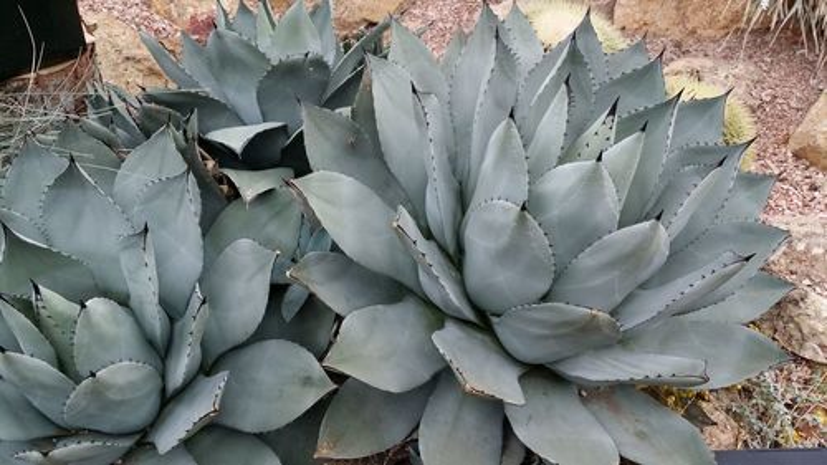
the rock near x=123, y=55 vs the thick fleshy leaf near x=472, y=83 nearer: the thick fleshy leaf
